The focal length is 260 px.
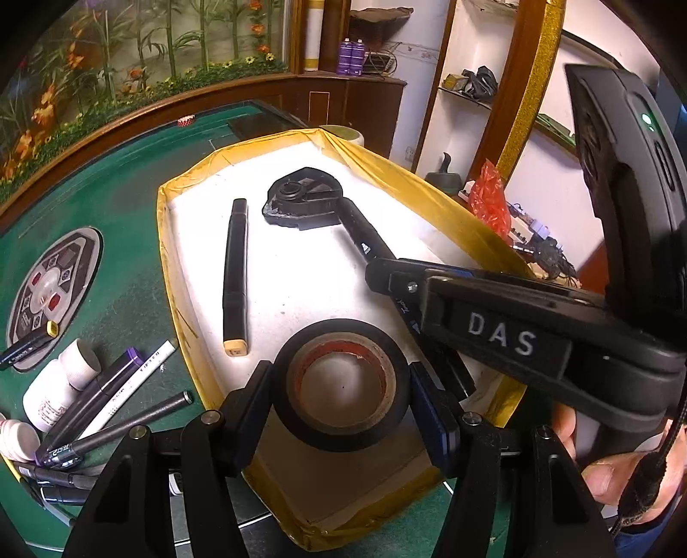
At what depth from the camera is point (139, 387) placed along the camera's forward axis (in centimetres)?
12.5

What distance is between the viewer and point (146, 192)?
0.803 feet

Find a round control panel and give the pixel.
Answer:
(52, 292)

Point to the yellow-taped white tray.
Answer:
[189, 309]

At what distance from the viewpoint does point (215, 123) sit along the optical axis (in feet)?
1.275

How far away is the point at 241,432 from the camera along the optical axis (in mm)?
71

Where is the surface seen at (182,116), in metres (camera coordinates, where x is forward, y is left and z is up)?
(0.802, 0.689, 0.792)

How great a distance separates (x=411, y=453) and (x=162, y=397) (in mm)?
147

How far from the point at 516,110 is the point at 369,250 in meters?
1.080

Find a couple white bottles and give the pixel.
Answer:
(56, 391)

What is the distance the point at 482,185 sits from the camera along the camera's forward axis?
0.747m

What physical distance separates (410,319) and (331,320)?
0.048m

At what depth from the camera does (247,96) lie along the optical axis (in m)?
0.914

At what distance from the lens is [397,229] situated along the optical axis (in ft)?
0.661

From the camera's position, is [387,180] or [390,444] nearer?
[390,444]

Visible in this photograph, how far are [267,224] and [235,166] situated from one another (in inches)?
3.25

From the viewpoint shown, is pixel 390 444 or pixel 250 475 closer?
pixel 250 475

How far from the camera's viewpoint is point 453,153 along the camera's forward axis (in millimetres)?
1096

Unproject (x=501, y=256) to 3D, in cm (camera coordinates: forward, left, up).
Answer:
(15.4, -11.0, 2.7)
